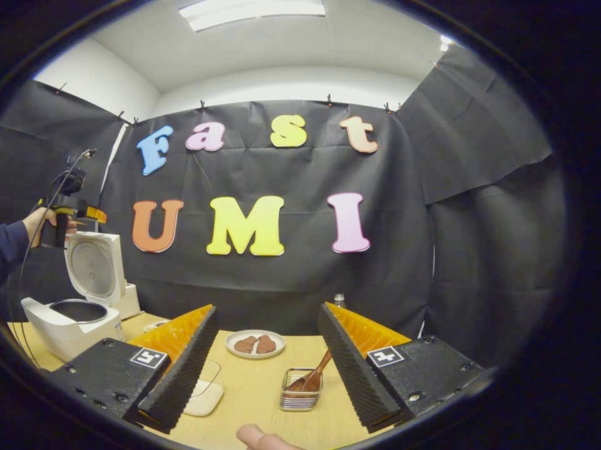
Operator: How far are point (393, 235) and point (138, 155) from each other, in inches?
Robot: 58.7in
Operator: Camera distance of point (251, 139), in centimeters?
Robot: 99.0cm
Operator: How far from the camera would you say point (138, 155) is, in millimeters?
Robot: 829mm
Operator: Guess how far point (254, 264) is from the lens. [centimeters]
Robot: 84.5cm
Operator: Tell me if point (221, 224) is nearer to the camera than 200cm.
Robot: yep
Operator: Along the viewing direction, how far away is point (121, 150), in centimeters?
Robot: 78.4cm
